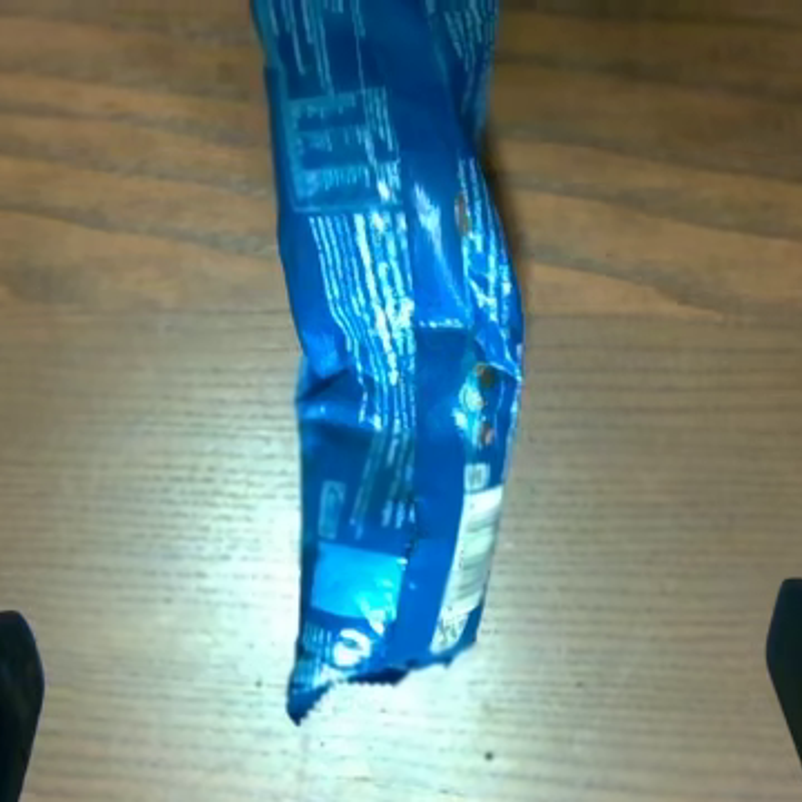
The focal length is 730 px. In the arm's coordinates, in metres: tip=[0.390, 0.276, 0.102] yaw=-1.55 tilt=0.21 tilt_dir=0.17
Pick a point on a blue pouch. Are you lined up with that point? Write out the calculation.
Blue pouch: pixel (404, 297)
Spot straight below the gripper: (400, 434)
Gap right in the picture ~ 0.001 m
Gap up in the picture ~ 0.041 m
Picture right, in the arm's axes = (cos(yaw), sin(yaw)) = (cos(-1.55), sin(-1.55)) = (0.021, -1.000)
Picture up, in the arm's axes = (-sin(yaw), cos(yaw)) = (1.000, 0.021)
Move = gap right * picture right + gap up * picture up = 0.001 * (0.021, -1.000) + 0.041 * (1.000, 0.021) = (0.041, 0.000) m
Target = tip + move = (0.390, 0.276) + (0.041, 0.000) = (0.431, 0.276) m
Length of the move = sqrt(0.041**2 + 0.000**2) = 0.041 m
Lined up (within 0.02 m)? 0.041 >= 0.02, so no
